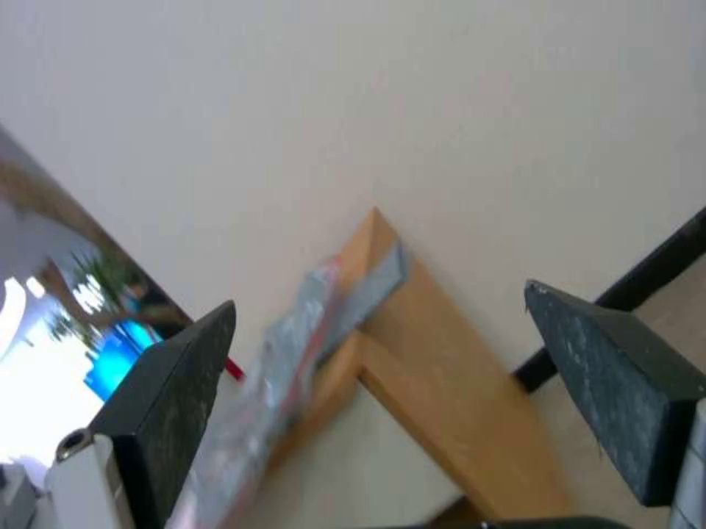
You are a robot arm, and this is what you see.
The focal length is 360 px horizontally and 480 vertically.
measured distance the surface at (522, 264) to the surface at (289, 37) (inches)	20.1
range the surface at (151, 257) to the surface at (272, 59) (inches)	15.7
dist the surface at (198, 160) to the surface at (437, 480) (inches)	22.2
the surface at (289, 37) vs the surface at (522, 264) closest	surface at (289, 37)
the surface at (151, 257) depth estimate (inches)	28.9
